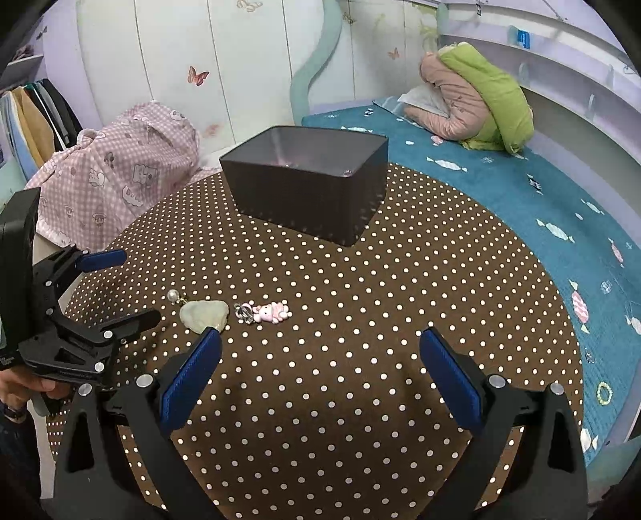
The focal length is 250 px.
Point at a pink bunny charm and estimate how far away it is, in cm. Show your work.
Position in the image: (275, 313)
Edges: (253, 317), (288, 309)
Size in pixels = sqrt((288 - 253)**2 + (317 - 309)**2) = 36 px
True size ~ 2.6 cm
Distance = focal length * true size / size in pixels = 250 * 2.6 / 36 = 18.1 cm
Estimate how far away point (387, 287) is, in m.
0.180
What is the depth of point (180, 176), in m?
0.948
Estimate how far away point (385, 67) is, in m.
1.211
